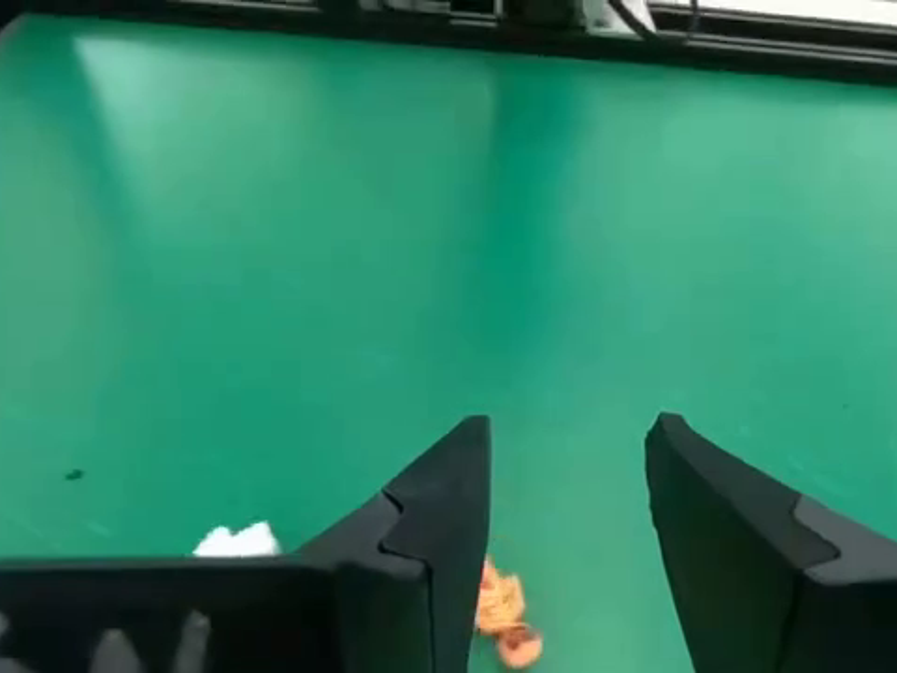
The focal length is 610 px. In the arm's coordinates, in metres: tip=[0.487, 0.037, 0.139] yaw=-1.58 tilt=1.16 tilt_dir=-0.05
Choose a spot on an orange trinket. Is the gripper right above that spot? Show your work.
Orange trinket: at (503, 617)
Going straight down, the gripper lands at: (525, 644)
Gap right in the picture ≈ -0.007 m
Gap up in the picture ≈ 0.006 m
Picture right, in the arm's axes = (cos(yaw), sin(yaw)) = (cos(-1.58), sin(-1.58)) = (-0.009, -1.000)
Picture up, in the arm's axes = (-sin(yaw), cos(yaw)) = (1.000, -0.009)
Move = gap right × picture right + gap up × picture up = -0.007 × (-0.009, -1.000) + 0.006 × (1.000, -0.009) = (0.006, 0.007) m
Goal = tip + move = (0.487, 0.037) + (0.006, 0.007) = (0.493, 0.044) m
Distance to move = √(0.006² + 0.007²) = 0.009 m
Lined up (within 0.02 m)? 0.009 < 0.02, so yes
